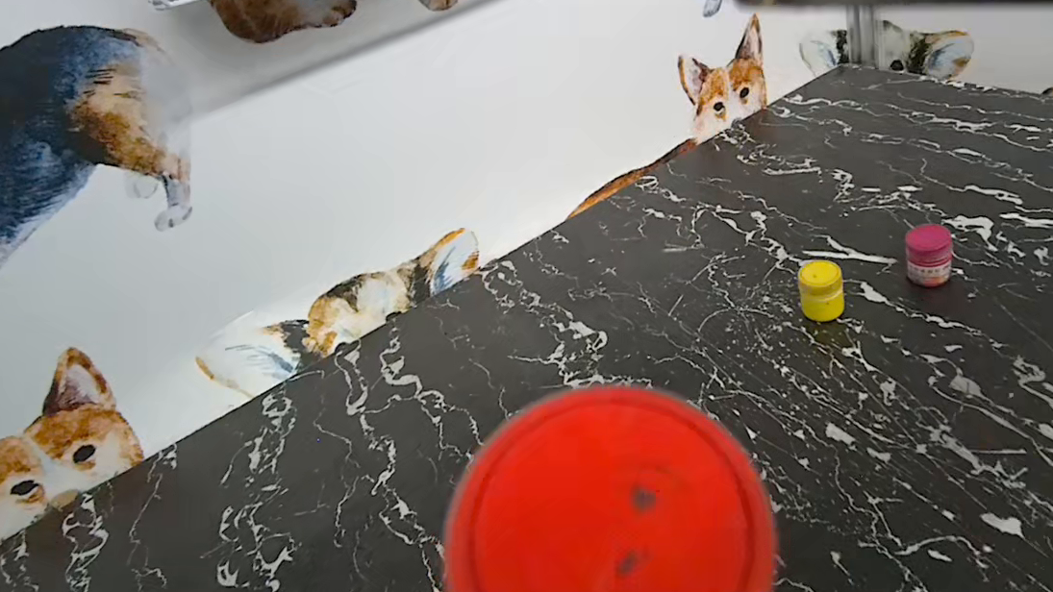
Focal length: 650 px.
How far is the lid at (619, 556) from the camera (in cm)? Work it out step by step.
Real size ≈ 3.0 cm
Opposite edges: (445, 556), (774, 556)
Size in the image = 774 - 445 = 329 px
Depth = focal length × real size / size in the image = 650 × 3.0 / 329 = 5.9 cm
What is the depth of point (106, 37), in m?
0.513
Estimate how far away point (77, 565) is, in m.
0.481
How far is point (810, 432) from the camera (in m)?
0.428
